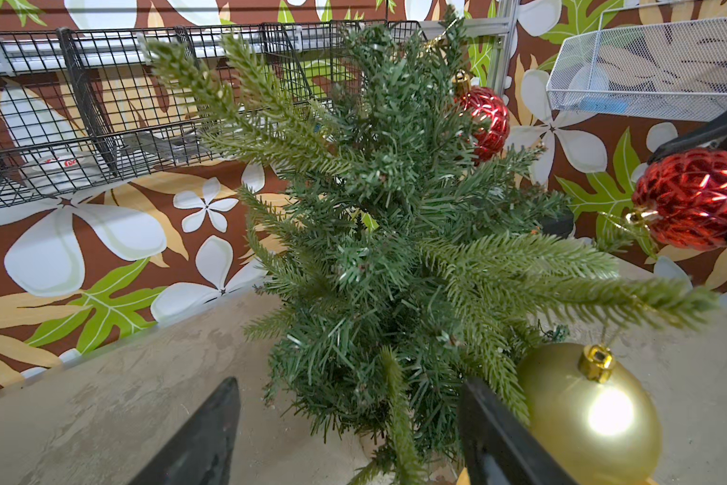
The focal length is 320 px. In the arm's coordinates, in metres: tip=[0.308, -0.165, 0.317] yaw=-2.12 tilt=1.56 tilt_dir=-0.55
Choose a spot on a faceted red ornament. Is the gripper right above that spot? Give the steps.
Faceted red ornament: pixel (481, 102)
Where the gripper would land: below the image
Gap right in the image ≈ 0.089 m
Gap up in the image ≈ 0.160 m
Image right, in the arm's axes = (cos(yaw), sin(yaw)) = (cos(-2.12), sin(-2.12)) = (-0.522, -0.853)
Image up, in the arm's axes = (-sin(yaw), cos(yaw)) = (0.853, -0.522)
Move = gap right * image right + gap up * image up = 0.089 * (-0.522, -0.853) + 0.160 * (0.853, -0.522) = (0.090, -0.159) m
Goal = tip + move = (0.308, -0.165) + (0.090, -0.159) = (0.398, -0.324) m
Distance to move = sqrt(0.090^2 + (-0.159)^2) = 0.183 m
Lined up (within 0.02 m)? 0.183 >= 0.02, so no
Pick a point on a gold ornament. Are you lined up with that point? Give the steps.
Gold ornament: pixel (595, 422)
Where the gripper would land: below the image
Gap right in the image ≈ 0.097 m
Gap up in the image ≈ 0.017 m
Image right, in the arm's axes = (cos(yaw), sin(yaw)) = (cos(-2.12), sin(-2.12)) = (-0.522, -0.853)
Image up, in the arm's axes = (-sin(yaw), cos(yaw)) = (0.853, -0.522)
Move = gap right * image right + gap up * image up = 0.097 * (-0.522, -0.853) + 0.017 * (0.853, -0.522) = (-0.036, -0.092) m
Goal = tip + move = (0.308, -0.165) + (-0.036, -0.092) = (0.272, -0.257) m
Distance to move = sqrt((-0.036)^2 + (-0.092)^2) = 0.099 m
Lined up (within 0.02 m)? 0.099 >= 0.02, so no
